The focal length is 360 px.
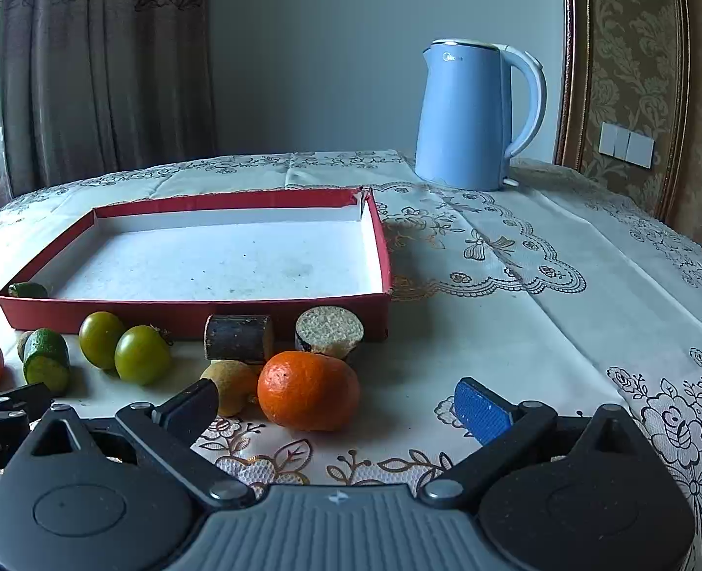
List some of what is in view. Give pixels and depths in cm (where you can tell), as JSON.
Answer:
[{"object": "red tray", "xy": [192, 309], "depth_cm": 19.9}, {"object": "lace-patterned cloth", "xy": [536, 272]}, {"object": "blue electric kettle", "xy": [469, 115], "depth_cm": 47.2}]

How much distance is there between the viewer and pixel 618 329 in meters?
0.24

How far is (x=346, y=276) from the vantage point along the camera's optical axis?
0.947 feet

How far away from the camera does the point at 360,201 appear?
369 mm

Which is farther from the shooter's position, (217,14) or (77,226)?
(217,14)

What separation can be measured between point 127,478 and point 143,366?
0.466 feet

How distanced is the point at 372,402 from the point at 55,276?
0.32 meters

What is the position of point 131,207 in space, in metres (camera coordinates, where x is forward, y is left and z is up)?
(0.352, 0.244, 0.089)

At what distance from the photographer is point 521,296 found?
27.1 cm

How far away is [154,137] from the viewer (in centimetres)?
108.0

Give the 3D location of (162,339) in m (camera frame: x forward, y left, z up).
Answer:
(0.185, 0.105, -0.030)

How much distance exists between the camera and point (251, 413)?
6.69 inches

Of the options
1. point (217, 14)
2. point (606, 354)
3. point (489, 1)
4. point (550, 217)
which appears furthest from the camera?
point (217, 14)

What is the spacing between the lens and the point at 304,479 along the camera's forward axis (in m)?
0.14

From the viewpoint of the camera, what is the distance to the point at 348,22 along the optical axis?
0.99m

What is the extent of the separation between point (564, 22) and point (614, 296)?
868mm

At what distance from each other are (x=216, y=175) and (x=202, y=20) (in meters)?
1.02

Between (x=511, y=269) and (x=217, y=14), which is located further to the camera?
(x=217, y=14)
